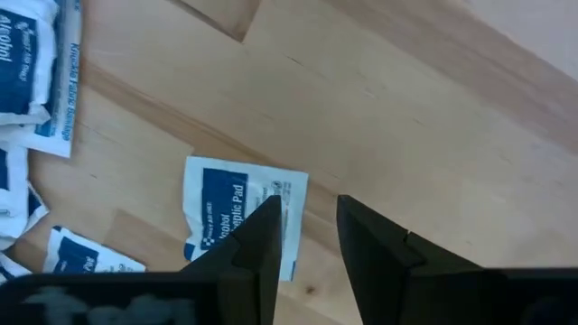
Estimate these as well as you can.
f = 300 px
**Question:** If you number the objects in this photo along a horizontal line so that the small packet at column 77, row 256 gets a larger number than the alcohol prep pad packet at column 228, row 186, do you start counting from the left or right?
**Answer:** right

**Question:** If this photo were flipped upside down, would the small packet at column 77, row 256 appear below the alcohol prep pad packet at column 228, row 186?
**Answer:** no

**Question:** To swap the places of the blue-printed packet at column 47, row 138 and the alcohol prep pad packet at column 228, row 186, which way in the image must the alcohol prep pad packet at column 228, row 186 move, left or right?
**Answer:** left

